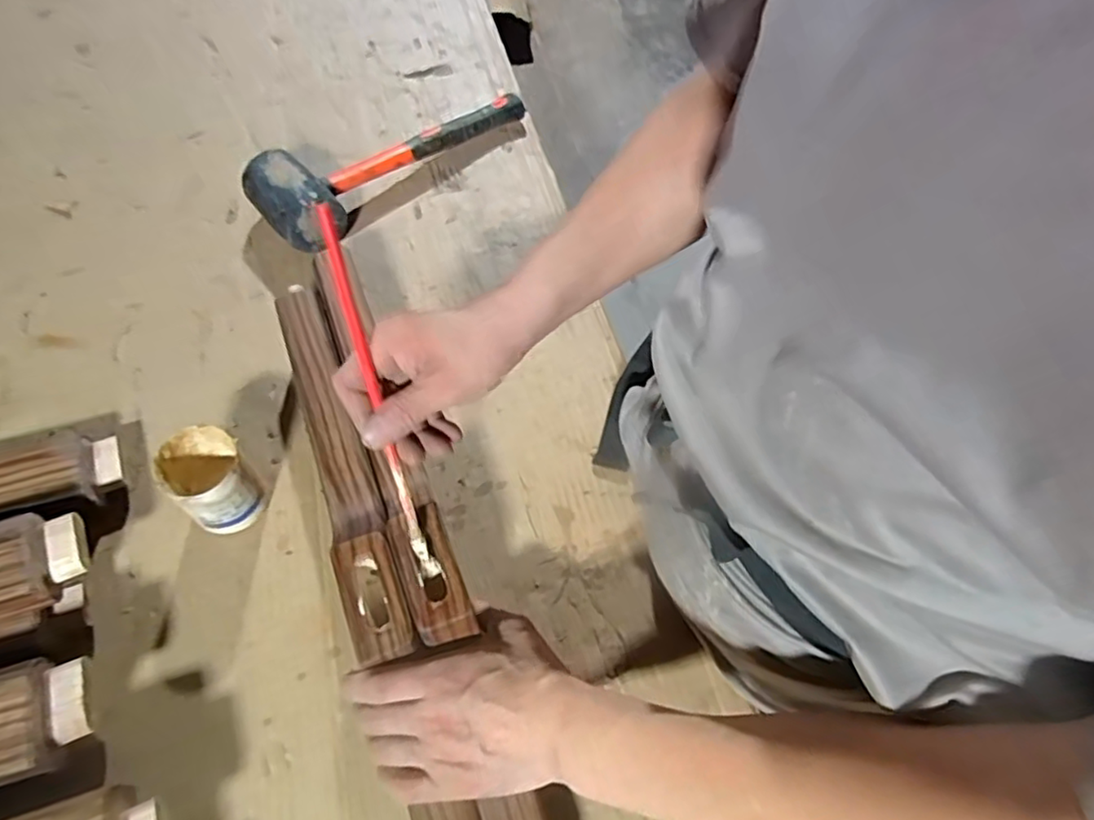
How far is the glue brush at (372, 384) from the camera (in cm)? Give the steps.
Opposite edges: (320, 202), (432, 580)
Actual span parallel to the image plane ≈ 24.5 cm
Span in the image = sqrt((432 - 320)^2 + (580 - 202)^2) = 394 px
Focal length ≈ 640 px
Distance = focal length * actual span / span in the image = 640 * 24.5 / 394 = 39.8 cm
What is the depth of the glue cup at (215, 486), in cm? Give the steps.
Opposite edges: (181, 430), (240, 532)
Actual span parallel to the image plane ≈ 9.5 cm
Span in the image = sqrt((240 - 181)^2 + (532 - 430)^2) = 118 px
Distance = focal length * actual span / span in the image = 640 * 9.5 / 118 = 51.5 cm
